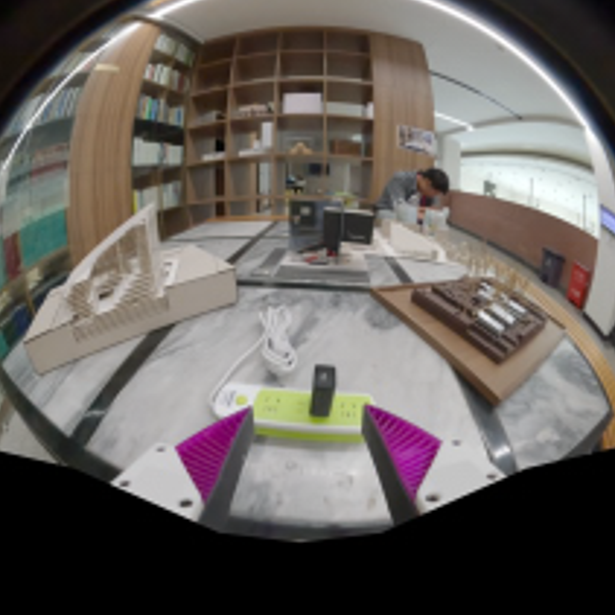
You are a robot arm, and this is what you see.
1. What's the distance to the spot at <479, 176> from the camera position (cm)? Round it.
~564 centimeters
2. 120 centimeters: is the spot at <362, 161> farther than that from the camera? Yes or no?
yes
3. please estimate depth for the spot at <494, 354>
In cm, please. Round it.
~40 centimeters
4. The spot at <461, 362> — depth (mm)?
~382 millimeters
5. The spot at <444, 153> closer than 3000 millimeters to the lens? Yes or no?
no
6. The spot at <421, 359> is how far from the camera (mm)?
~422 millimeters
